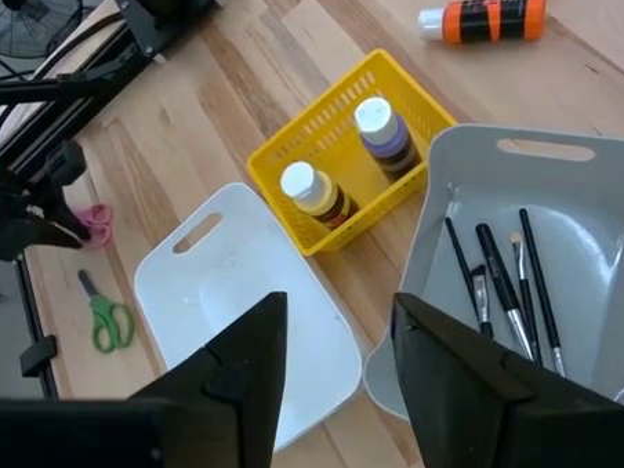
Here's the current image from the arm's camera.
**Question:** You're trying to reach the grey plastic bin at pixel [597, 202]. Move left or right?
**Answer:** Should be right.

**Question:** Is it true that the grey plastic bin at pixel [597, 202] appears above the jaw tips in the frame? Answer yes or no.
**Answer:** Yes.

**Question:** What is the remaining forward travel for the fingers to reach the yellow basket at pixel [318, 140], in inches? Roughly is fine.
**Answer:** About 13 inches, forward only.

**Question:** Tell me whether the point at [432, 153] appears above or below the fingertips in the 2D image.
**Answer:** In the 2D image, the point at [432, 153] is above the fingertips.

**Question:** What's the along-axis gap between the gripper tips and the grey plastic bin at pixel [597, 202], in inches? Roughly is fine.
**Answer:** Around 8 inches forward.

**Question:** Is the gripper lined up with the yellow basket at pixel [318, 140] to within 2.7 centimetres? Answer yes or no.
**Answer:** yes

